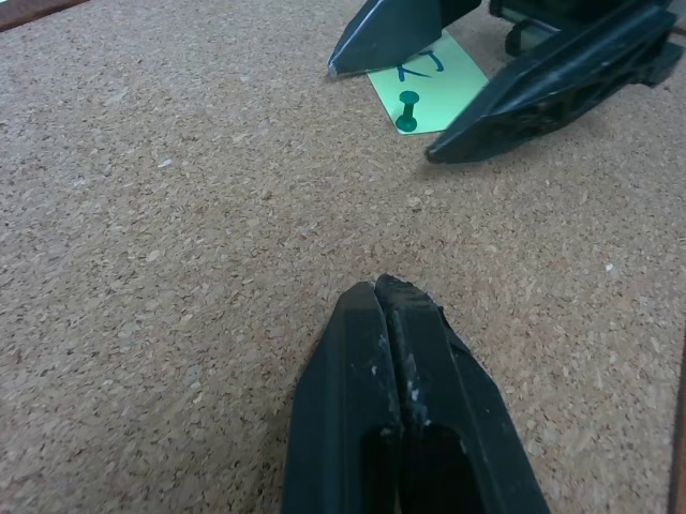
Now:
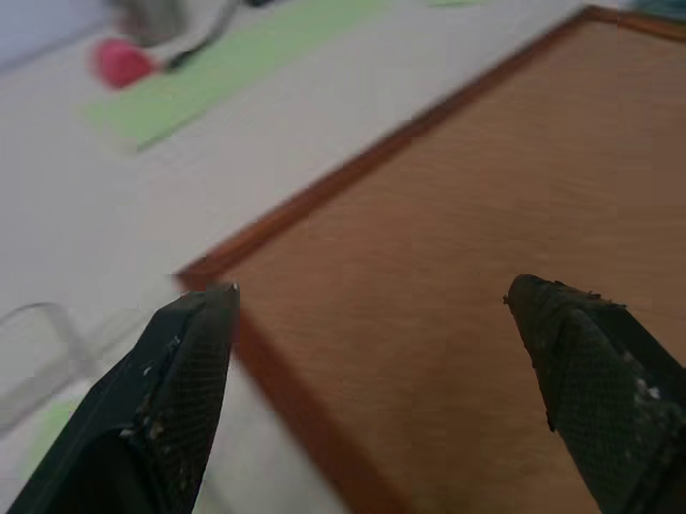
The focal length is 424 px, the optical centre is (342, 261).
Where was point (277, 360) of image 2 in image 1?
out of view
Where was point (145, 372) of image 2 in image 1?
on the gripper
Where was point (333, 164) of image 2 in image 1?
out of view
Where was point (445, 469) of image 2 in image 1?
out of view
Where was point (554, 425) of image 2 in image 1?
on the gripper
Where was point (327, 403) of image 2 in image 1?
out of view
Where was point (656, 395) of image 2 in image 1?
on the gripper
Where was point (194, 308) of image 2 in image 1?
on the gripper
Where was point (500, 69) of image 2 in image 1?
out of view
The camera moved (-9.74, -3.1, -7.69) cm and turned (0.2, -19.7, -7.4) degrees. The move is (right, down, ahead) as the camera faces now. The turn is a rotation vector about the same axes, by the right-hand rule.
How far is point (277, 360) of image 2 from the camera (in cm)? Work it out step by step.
Match in image 1: out of view, so can't triangulate
Depth by eye ≈ 19.9 cm
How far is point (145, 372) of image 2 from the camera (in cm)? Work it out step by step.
Match in image 1: it moves with the camera, so can't triangulate
Depth by eye ≈ 6.4 cm
